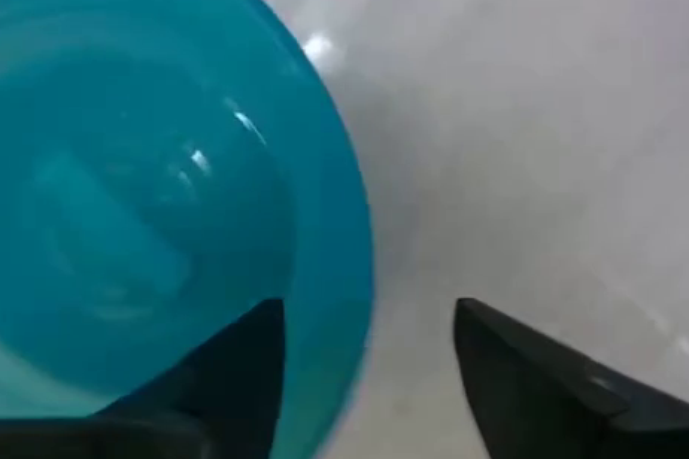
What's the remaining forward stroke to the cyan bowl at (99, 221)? Something like 2.6 centimetres.
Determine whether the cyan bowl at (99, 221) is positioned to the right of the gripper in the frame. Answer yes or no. No
